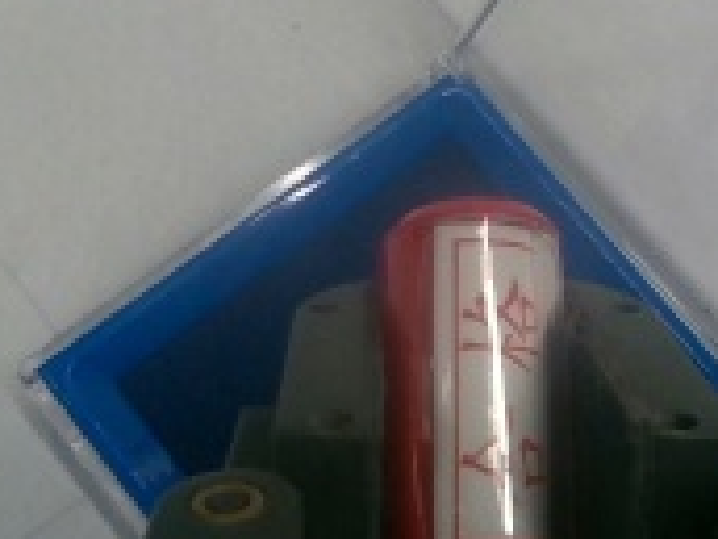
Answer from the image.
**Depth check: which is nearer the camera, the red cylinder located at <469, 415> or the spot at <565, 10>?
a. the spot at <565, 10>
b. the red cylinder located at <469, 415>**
b

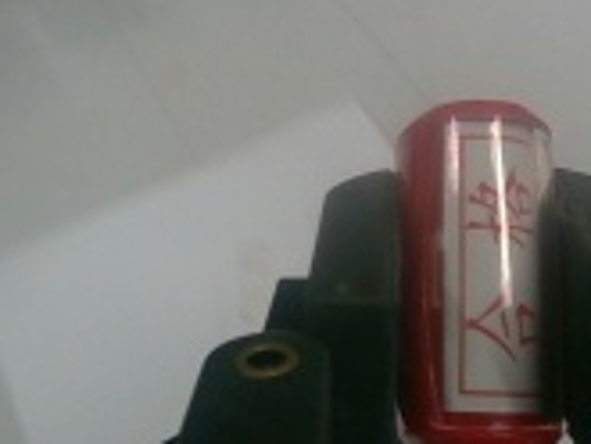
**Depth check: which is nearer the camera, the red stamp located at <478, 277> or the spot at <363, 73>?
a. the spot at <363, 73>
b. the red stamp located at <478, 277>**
b

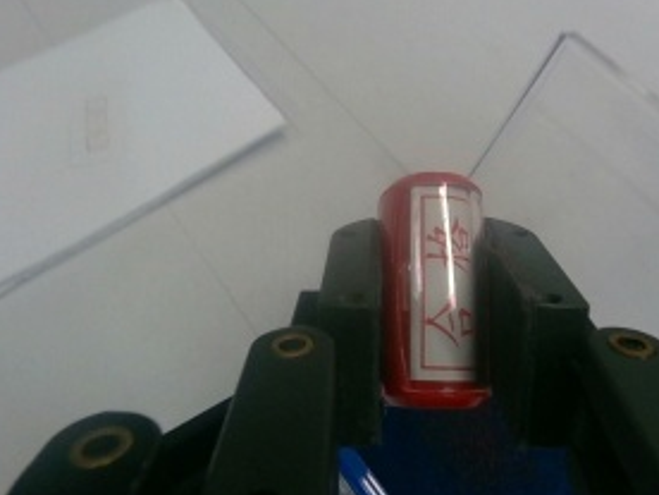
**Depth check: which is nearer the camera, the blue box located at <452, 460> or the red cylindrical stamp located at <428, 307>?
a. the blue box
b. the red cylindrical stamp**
b

